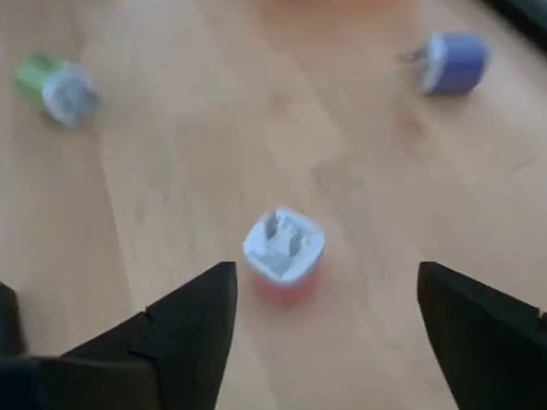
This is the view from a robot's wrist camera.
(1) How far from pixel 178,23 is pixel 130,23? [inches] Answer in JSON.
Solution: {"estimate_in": 1.4}
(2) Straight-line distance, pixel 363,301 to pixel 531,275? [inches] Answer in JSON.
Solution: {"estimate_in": 3.3}
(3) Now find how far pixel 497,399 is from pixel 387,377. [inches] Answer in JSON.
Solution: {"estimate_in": 4.1}
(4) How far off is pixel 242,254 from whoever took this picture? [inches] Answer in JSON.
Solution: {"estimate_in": 8.0}
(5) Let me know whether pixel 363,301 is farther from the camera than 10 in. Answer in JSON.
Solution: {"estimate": false}
